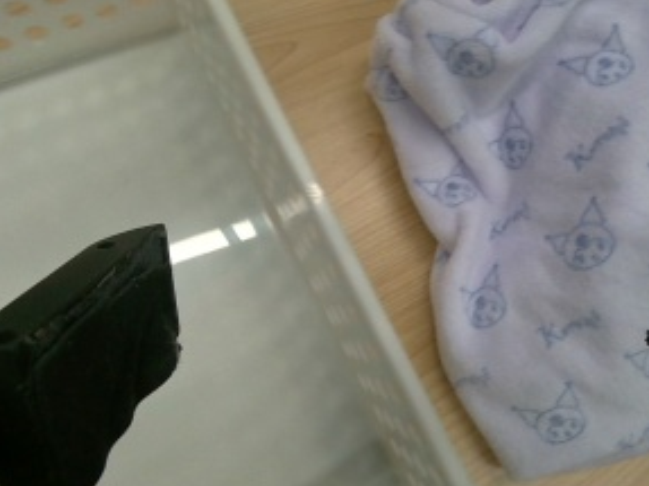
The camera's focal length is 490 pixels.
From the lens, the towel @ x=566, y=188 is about 20.3 centimetres away.
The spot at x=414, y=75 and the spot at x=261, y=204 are 9.1 centimetres apart.
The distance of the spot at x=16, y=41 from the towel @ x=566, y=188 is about 24.3 centimetres.
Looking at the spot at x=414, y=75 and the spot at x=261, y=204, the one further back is the spot at x=261, y=204.
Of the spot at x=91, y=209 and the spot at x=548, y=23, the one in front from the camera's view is the spot at x=548, y=23.
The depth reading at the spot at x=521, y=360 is 20.4 centimetres.
